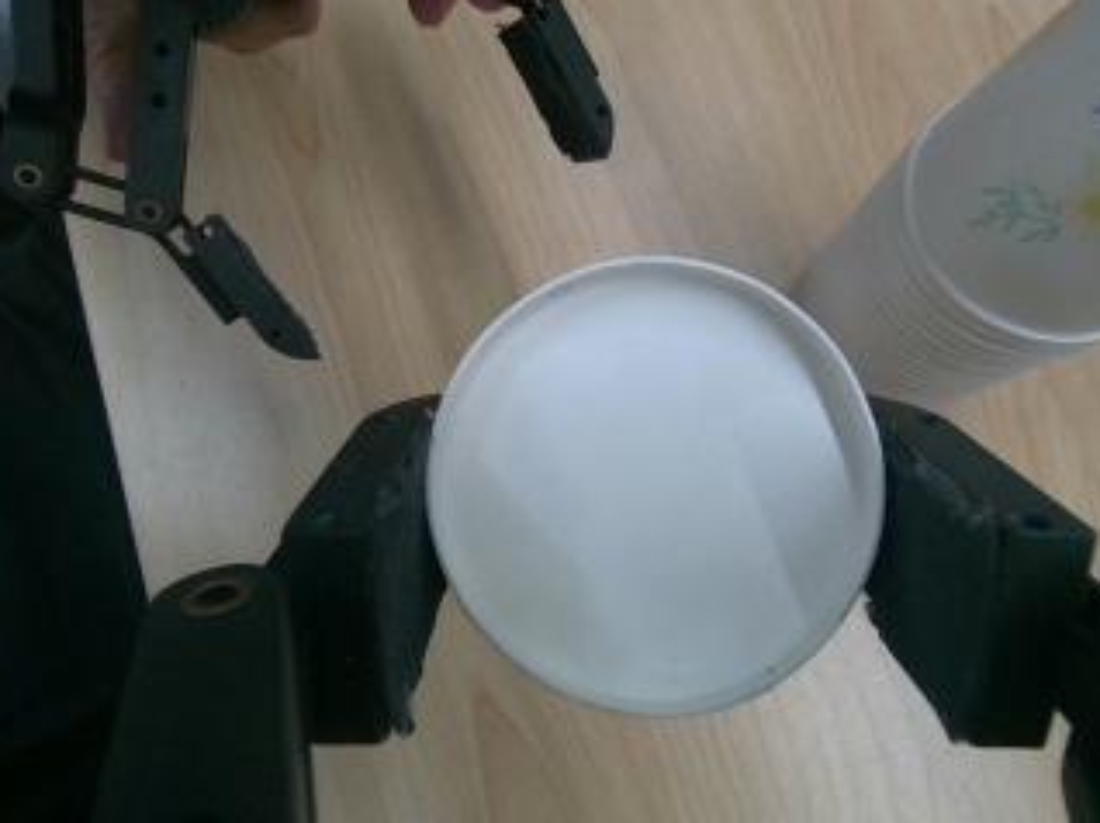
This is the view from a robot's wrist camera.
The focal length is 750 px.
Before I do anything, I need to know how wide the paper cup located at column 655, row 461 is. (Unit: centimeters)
about 5.2 centimeters
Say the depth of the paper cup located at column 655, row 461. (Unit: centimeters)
about 8.9 centimeters
